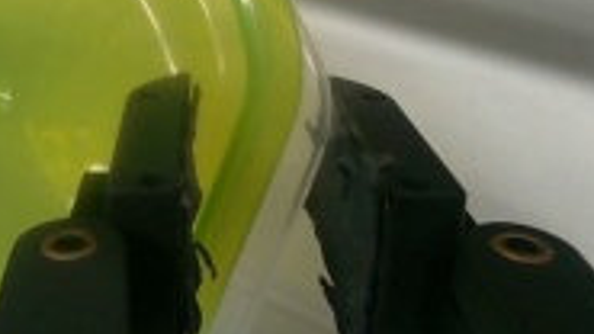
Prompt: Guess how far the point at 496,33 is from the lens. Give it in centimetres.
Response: About 19.4 centimetres.

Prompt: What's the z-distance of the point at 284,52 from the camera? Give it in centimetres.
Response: About 9.6 centimetres.

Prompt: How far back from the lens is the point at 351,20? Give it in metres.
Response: About 0.198 metres.

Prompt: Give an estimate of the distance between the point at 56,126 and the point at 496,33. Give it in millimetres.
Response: About 125 millimetres.

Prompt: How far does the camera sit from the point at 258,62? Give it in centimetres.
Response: About 9.6 centimetres.

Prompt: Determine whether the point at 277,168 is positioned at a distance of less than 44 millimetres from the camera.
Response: No.

